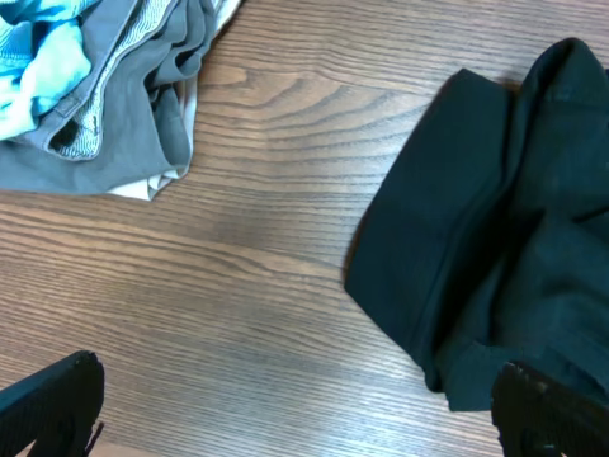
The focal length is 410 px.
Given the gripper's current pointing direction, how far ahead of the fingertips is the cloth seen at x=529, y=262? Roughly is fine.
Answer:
Moving straight along its axis, the tool tip reaches the level of the cloth seen at x=529, y=262 after 11 centimetres.
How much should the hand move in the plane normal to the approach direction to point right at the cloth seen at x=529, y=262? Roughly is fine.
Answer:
In the gripper frame, pointing the fingers straight at the cloth seen at x=529, y=262 calls for a shift of 12 centimetres right and 4 centimetres down.
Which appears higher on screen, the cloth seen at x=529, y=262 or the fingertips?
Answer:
In the image, the cloth seen at x=529, y=262 appears higher than the fingertips.
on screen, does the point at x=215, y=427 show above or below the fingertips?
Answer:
In the picture, the point at x=215, y=427 is below the fingertips.
